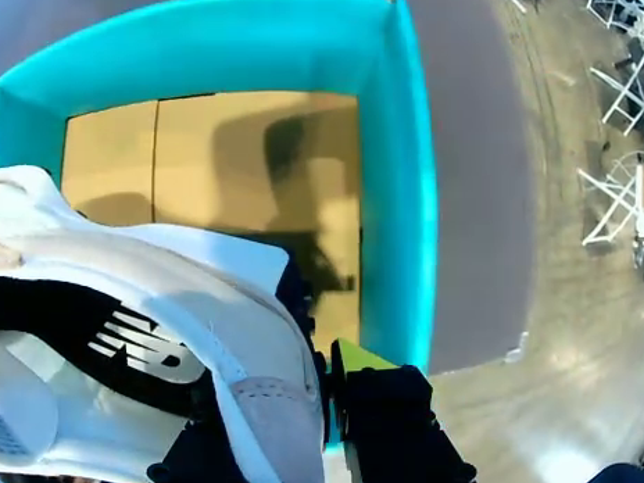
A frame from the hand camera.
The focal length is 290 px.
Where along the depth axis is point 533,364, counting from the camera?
122.0 cm
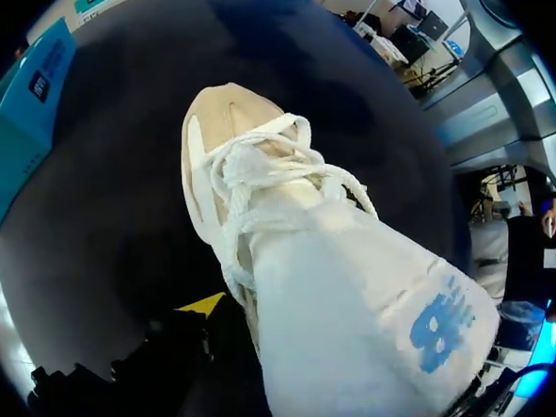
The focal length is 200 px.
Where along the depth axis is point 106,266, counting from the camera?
13.8 cm
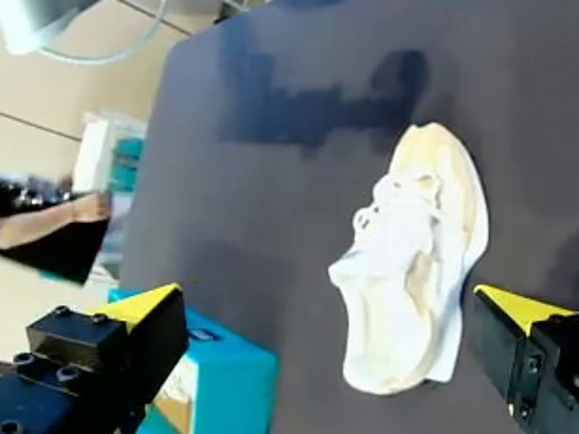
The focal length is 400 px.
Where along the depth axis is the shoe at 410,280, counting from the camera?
32.8 cm
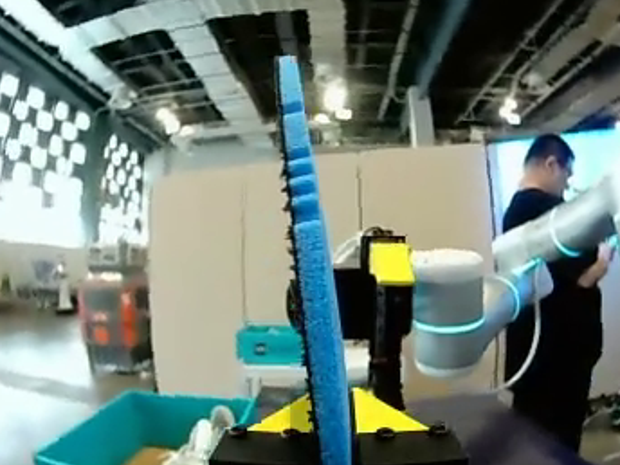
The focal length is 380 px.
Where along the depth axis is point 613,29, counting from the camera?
359.2 cm
